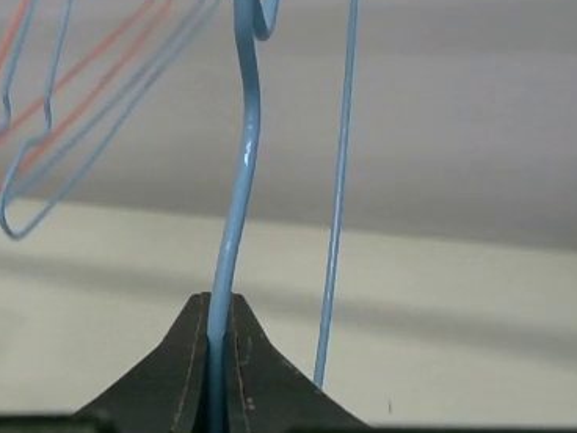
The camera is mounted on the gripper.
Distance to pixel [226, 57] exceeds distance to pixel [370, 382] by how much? That's about 7.0 inches.
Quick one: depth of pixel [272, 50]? Somewhere near 30.2 inches.
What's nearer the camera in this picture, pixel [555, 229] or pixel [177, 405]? Pixel [177, 405], it seems.
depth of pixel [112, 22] About 31.4 inches from the camera.
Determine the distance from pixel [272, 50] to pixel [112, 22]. approx 8.7 inches
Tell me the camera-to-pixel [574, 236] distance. Pixel [574, 236] sits about 31.5 inches away.
